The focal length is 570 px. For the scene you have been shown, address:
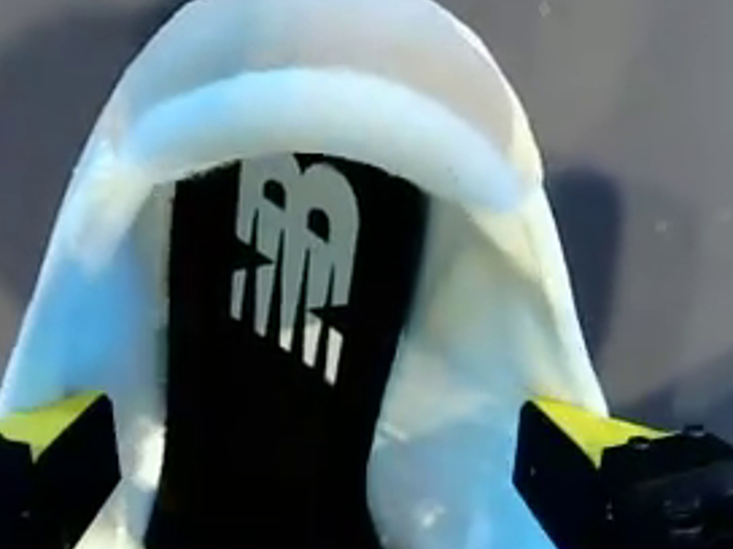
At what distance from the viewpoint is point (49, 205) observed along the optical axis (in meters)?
0.160

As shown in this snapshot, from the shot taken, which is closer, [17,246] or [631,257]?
[17,246]

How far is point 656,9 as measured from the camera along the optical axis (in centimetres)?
17.2

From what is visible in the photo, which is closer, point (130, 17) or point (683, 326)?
point (130, 17)

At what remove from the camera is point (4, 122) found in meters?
0.151

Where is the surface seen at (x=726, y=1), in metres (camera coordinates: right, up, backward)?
(0.148, 0.101, -0.175)

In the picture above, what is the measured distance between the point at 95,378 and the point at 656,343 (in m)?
0.194

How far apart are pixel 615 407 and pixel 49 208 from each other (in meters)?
0.216

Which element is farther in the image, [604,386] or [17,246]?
[604,386]

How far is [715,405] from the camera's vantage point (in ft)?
0.710

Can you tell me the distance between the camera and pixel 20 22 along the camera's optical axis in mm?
144

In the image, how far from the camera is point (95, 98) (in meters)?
0.154

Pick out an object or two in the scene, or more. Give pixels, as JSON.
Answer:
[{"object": "flat black insole", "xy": [268, 445]}]

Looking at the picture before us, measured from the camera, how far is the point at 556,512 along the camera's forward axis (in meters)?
0.088

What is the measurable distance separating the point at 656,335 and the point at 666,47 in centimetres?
10.8

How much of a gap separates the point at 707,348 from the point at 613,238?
7.5 centimetres

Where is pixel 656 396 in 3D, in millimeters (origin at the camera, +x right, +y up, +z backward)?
(118, -53, -209)

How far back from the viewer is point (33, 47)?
0.147 m
